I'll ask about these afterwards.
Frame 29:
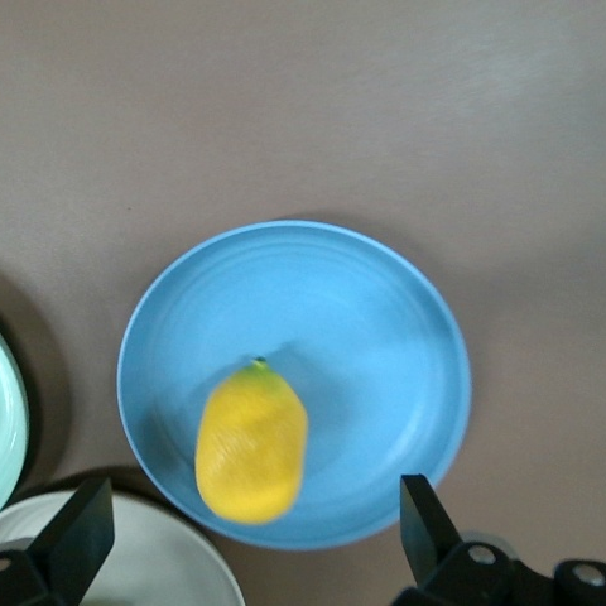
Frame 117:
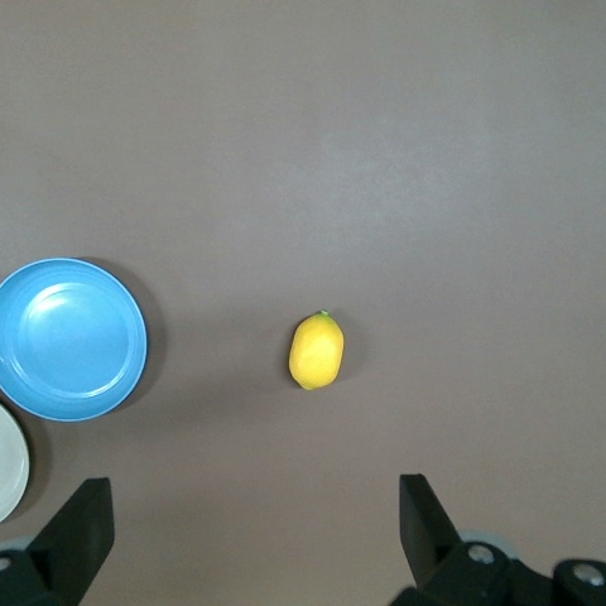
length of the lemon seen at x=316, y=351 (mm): 90
